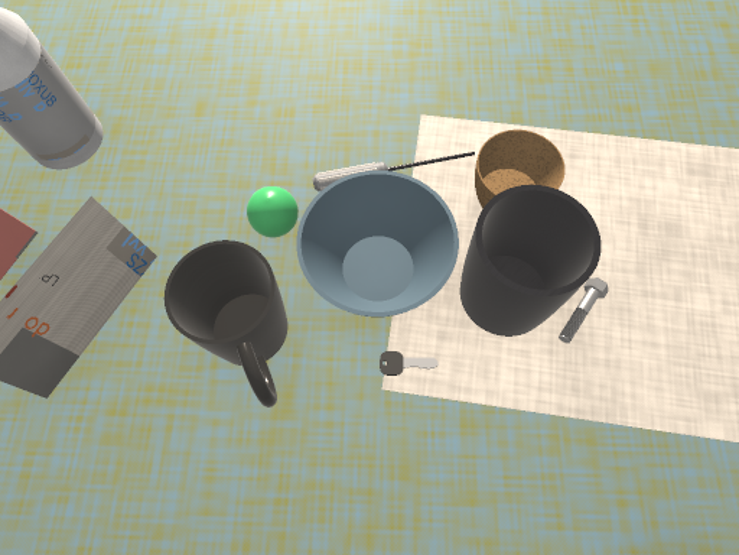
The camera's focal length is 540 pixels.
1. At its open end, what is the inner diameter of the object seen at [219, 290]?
Around 6.8 cm
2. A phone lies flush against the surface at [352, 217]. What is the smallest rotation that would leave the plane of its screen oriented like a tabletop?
Around 60°
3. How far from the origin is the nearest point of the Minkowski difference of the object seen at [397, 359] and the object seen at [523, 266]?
Around 4.4 cm
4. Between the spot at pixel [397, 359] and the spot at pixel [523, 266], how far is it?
Around 13.1 cm
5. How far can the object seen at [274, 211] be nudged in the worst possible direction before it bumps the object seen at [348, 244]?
Around 2.7 cm
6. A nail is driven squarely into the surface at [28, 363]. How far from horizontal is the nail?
Around 13°
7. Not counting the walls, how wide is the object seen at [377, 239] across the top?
Around 11.4 cm
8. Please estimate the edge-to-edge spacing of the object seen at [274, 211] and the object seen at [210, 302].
Around 4.2 cm
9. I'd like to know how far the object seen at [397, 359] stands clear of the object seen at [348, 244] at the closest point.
Around 3.3 cm
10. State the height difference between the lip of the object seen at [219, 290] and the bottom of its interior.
Around 8.4 cm
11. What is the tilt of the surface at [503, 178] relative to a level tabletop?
Around 0°
